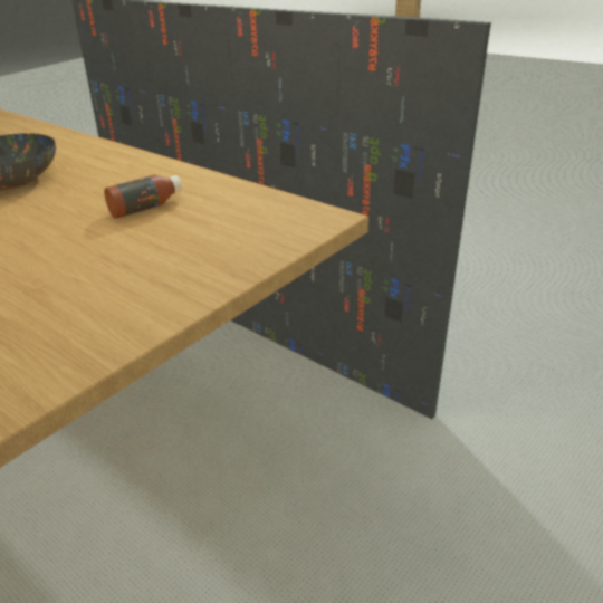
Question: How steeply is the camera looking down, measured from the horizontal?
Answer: approximately 33°

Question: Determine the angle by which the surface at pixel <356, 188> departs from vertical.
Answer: approximately 0°

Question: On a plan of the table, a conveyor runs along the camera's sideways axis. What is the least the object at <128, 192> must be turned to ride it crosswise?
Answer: approximately 54°

